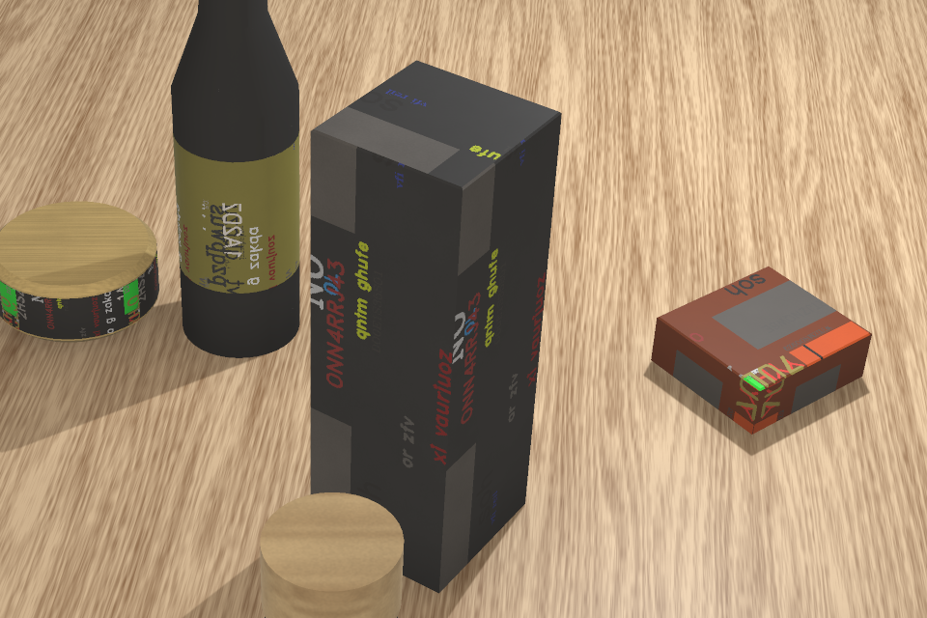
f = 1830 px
How far back from the lens is the box seen at (430, 306)? Reply in plain English. Answer: The distance from the camera to the box seen at (430, 306) is 0.710 meters.
How far back from the lens is point (783, 185)? Reply in plain English. Answer: The distance from the camera to point (783, 185) is 1.080 meters.
How far back from the lens is point (408, 234)? Reply in plain English. Answer: The distance from the camera to point (408, 234) is 0.698 meters.
How far back from the lens is the can seen at (76, 271)? Reply in plain English. Answer: The distance from the camera to the can seen at (76, 271) is 0.914 meters.
How far back from the lens is point (518, 446)? Reply in plain English. Answer: The distance from the camera to point (518, 446) is 0.809 meters.
How far back from the lens is point (792, 351)? Reply in plain English. Answer: The distance from the camera to point (792, 351) is 0.901 meters.
